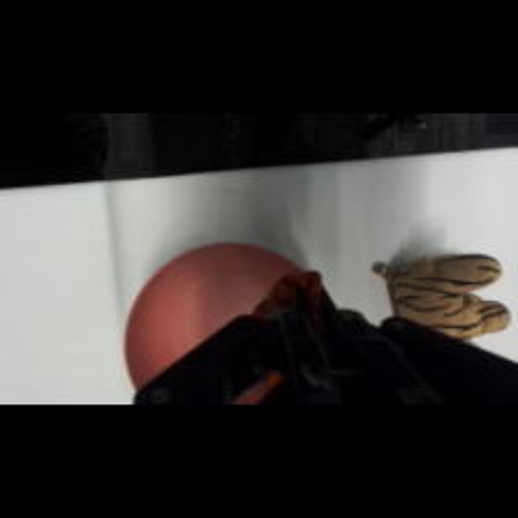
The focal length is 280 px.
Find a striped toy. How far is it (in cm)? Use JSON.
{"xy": [449, 294], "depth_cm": 23.7}
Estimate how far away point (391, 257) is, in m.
0.291
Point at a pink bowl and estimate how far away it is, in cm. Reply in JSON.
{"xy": [190, 313], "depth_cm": 27.9}
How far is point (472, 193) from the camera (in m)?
0.289
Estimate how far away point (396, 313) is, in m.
0.290
